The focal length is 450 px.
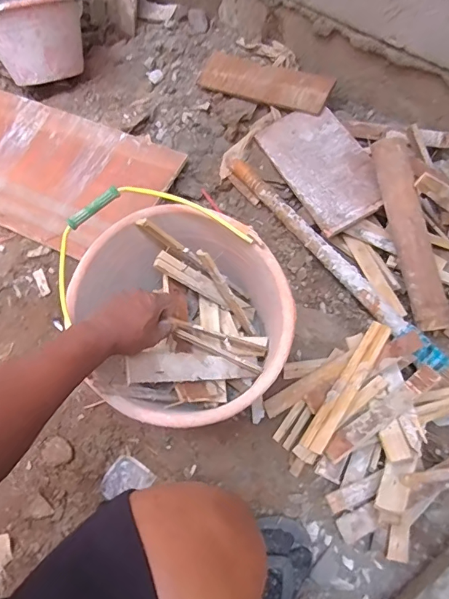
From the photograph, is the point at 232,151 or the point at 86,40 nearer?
the point at 232,151

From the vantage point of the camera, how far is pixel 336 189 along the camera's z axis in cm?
88.8

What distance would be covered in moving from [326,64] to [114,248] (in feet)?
2.408

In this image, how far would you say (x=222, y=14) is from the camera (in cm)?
117.0

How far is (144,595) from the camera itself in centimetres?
23.8

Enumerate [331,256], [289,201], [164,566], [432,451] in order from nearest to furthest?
1. [164,566]
2. [432,451]
3. [331,256]
4. [289,201]

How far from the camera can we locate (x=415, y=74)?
2.933 feet

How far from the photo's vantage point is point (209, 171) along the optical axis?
101.0 cm

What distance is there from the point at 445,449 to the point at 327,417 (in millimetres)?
211

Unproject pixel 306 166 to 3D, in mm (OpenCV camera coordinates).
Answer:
(172, -277, 932)

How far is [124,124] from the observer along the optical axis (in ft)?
3.434

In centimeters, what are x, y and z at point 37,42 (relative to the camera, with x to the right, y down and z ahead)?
(-42.8, -58.9, 102.1)

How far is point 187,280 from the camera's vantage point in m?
0.691

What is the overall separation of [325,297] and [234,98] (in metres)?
0.555

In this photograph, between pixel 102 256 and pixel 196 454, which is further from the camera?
pixel 196 454

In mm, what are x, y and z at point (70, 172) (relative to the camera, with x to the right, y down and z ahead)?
(-331, -273, 958)

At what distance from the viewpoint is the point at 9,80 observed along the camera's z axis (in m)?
1.205

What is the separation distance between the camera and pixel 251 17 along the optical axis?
3.649ft

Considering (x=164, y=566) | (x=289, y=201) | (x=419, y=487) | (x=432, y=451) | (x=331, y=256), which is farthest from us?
(x=289, y=201)

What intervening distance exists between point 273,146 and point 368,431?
0.627 metres

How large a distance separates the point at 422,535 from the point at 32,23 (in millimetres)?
1252

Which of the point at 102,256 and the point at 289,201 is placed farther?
the point at 289,201

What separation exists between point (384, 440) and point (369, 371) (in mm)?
103
